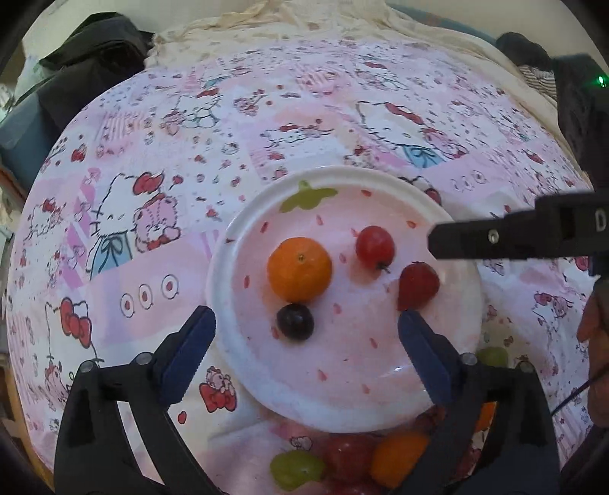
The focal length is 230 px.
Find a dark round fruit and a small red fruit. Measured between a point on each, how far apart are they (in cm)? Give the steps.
Dark round fruit: pixel (295, 318), depth ≈ 14.3 cm
Small red fruit: pixel (419, 282), depth ≈ 14.8 cm
Offset in the image plane ≈ 8.8 cm
Depth offset = 14.8 - 14.3 = 0.5 cm
Total distance = √(offset in the image plane² + depth offset²) = √(8.8² + 0.5²) = 8.8 cm
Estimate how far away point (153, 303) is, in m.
0.138
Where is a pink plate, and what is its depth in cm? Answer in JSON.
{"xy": [352, 377], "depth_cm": 13.3}
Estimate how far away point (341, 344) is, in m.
0.148
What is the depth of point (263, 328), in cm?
14.6
